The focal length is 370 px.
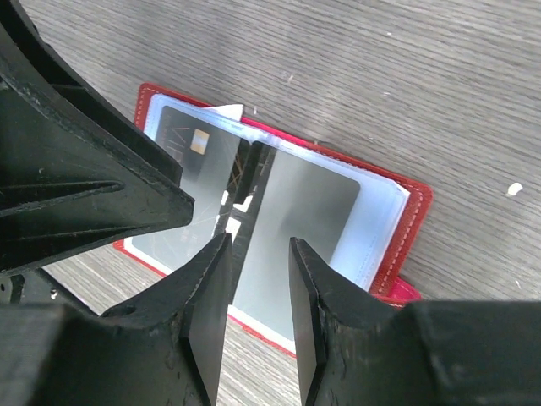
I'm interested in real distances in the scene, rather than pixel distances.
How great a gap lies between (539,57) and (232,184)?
13.2cm

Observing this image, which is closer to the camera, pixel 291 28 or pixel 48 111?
pixel 48 111

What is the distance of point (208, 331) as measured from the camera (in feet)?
0.305

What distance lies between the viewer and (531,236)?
140 mm

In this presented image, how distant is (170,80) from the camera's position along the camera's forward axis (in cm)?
19.6

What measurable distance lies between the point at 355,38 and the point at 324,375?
0.449 ft

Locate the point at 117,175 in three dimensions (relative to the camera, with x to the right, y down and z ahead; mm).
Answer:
(-55, -10, 130)

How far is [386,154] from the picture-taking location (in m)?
0.157

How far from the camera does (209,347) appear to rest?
0.096 meters

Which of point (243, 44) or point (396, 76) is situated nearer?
point (396, 76)

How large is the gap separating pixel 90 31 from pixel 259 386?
0.229 metres

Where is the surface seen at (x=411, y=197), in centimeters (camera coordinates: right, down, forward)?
(5.8, -0.2, 15.1)

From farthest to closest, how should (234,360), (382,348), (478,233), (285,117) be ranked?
(234,360), (285,117), (478,233), (382,348)

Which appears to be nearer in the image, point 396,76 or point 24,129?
point 24,129

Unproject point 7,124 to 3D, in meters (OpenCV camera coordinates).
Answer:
(-0.078, -0.023, 0.106)

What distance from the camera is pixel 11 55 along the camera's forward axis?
0.094 m

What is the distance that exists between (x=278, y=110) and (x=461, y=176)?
8.4 centimetres

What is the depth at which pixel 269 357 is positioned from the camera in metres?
0.199

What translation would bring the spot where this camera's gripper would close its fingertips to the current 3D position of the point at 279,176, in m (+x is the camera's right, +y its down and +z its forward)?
(0.010, -0.030, 0.020)

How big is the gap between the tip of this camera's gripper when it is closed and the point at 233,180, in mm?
43

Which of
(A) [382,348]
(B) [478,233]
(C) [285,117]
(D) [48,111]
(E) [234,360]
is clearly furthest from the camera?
(E) [234,360]

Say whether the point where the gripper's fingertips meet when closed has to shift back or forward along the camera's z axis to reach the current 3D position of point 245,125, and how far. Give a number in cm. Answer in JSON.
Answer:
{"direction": "forward", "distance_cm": 2.5}

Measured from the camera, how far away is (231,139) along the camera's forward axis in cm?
17.6

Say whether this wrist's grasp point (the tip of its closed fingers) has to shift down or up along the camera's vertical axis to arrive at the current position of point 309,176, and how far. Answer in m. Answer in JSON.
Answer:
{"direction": "up", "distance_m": 0.029}

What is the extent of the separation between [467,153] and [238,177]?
0.324ft

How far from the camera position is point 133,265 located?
0.756ft

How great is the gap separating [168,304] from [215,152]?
11.3 centimetres
